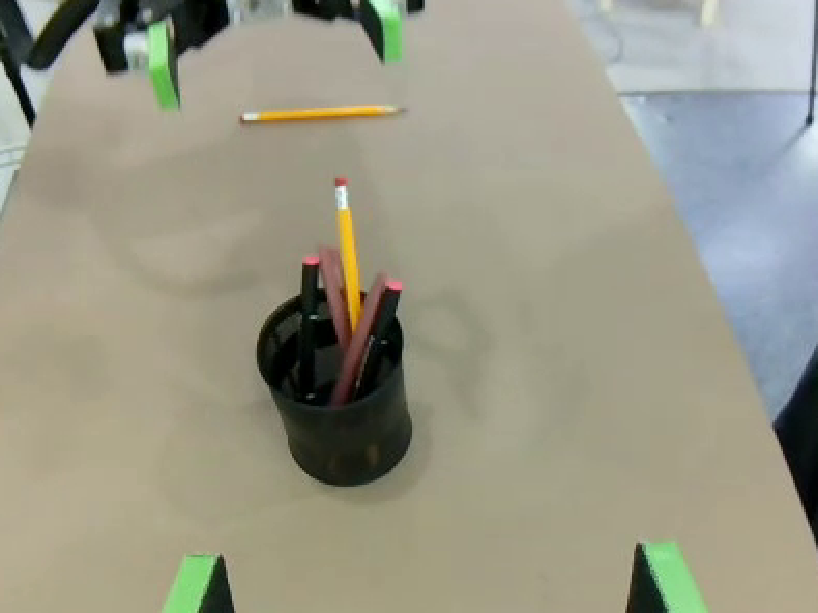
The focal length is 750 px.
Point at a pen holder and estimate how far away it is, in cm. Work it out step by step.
Pixel: (351, 444)
Opposite edges: (326, 310), (343, 485)
Apparent size = √((343 − 326)² + (485 − 310)²) = 176 px
True size ≈ 11.0 cm
Distance from the camera = focal length × true size ÷ apparent size = 750 × 11.0 ÷ 176 = 46.9 cm
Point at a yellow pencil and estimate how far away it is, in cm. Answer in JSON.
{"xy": [361, 108], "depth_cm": 67.9}
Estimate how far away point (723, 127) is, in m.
2.07
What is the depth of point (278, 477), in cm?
47.6
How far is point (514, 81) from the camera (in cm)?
70.7
